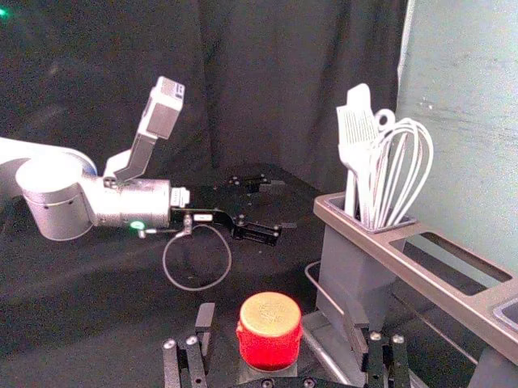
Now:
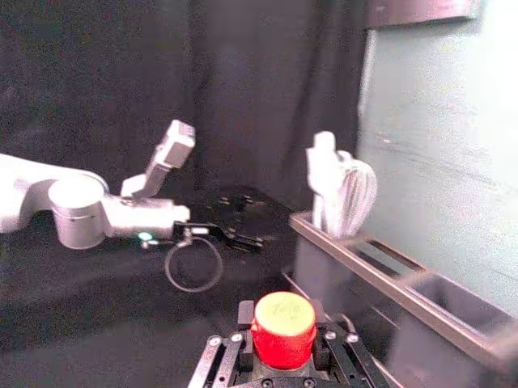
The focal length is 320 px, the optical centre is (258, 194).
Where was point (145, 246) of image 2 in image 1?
[142, 235]
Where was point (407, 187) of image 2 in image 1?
[456, 160]
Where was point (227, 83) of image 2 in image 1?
[242, 48]
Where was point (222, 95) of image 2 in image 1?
[237, 63]
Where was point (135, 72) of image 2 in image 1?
[137, 39]
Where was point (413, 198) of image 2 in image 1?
[464, 173]
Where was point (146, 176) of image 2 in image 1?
[130, 151]
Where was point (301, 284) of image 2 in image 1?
[325, 285]
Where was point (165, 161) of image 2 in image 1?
[148, 130]
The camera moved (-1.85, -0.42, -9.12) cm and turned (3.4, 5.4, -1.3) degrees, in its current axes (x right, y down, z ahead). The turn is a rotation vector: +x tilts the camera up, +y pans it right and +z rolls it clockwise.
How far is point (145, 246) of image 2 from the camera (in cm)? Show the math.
Same point in image 1: (142, 235)
Lens distortion: small
Without the rotation = (142, 235) rotated by (-3.4, -5.4, 1.3) degrees = (104, 253)
Shift in x = 104 - 145 = -41 px
Pixels from centre = 104 - 258 = -154 px
Depth = (focal length × move right - pixels from centre × move ahead) / shift = (320 × (-1.85) - (-154) × (-9.12)) / (-41) = (-592 - 1404.48) / (-41) = -1996.48 / (-41) = 48.7 cm
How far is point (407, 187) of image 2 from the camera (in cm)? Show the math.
Same point in image 1: (456, 160)
Lens distortion: small
Without the rotation = (456, 160) rotated by (-3.4, -5.4, 1.3) degrees = (416, 184)
Shift in x = 416 - 407 = 9 px, too small to triangulate
Depth by eye ≈ 86.7 cm
